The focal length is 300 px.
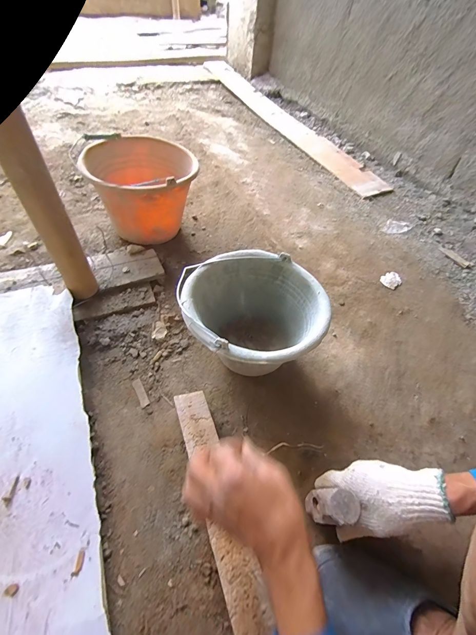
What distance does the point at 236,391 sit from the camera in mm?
586

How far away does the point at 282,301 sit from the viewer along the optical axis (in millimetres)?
628

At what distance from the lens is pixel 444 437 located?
1.868 feet

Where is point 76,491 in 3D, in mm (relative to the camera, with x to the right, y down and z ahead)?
(-248, 266, 453)

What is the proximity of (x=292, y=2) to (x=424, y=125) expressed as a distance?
1029 millimetres

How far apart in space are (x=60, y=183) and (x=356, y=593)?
1.315 m

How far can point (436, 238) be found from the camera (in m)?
0.964

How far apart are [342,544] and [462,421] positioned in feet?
1.199

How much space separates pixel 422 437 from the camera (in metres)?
0.560

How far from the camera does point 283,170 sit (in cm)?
116.0

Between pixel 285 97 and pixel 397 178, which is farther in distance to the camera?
pixel 285 97

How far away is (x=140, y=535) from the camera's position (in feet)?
1.468

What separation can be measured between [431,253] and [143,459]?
3.145 feet

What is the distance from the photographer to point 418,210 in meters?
1.044

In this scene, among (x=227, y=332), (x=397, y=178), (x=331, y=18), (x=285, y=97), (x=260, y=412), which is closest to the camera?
(x=260, y=412)

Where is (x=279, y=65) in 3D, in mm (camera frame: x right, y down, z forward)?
(235, -1413, 1662)

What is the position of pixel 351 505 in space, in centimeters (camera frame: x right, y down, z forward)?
(14.3, 23.7, 37.4)

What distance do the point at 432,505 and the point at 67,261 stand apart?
699 mm

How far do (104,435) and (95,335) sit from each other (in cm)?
21.3

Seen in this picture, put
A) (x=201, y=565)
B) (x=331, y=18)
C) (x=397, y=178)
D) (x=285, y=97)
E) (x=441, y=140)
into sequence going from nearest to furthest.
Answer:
1. (x=201, y=565)
2. (x=441, y=140)
3. (x=397, y=178)
4. (x=331, y=18)
5. (x=285, y=97)

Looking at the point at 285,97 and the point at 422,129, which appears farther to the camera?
the point at 285,97

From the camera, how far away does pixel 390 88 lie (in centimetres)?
115.2

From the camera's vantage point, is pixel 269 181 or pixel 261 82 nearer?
pixel 269 181
